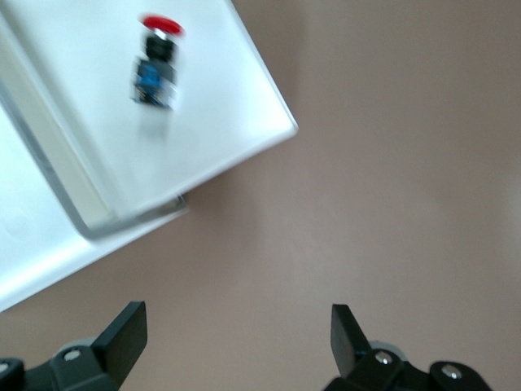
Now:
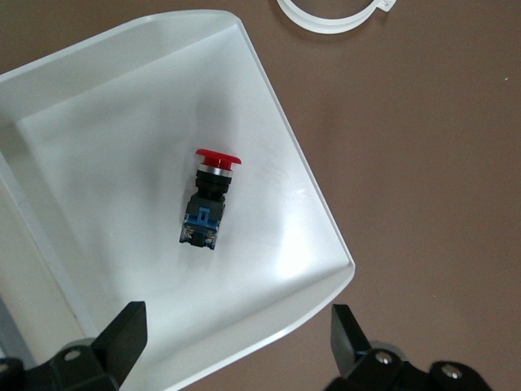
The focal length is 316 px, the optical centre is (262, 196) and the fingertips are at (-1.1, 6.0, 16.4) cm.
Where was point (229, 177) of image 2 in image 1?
[173, 43]
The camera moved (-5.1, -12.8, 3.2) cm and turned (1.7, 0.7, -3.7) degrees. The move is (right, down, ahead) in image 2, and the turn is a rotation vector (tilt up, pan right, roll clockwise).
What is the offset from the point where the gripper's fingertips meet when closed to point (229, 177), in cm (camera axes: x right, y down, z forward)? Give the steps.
Match in image 1: (173, 43)
Lens distortion: small
Without the rotation = (173, 43) rotated by (-1.7, -0.7, 3.7) degrees = (180, 48)
Parallax in y = 48 - 177 = -129 px
Pixels from centre = 48 - 196 = -148 px
Depth = (focal length × move down - pixels from centre × move ahead) / parallax = (316 × (-12.8) - (-148) × 3.2) / (-129) = (-4044.8 - (-473.6)) / (-129) = -3571.2 / (-129) = 27.7 cm
Right of the camera = (x - centre x) × depth / focal length = (229 - 262) × 27.7 / 316 = -2.9 cm
Down from the camera = (y - centre y) × depth / focal length = (177 - 196) × 27.7 / 316 = -1.7 cm
Offset = (right, down, depth) - fingertips = (-2.9, -1.7, 27.7) - (-1.1, 6.0, 16.4) = (-1.8, -7.7, 11.3) cm
Between the fingers? no
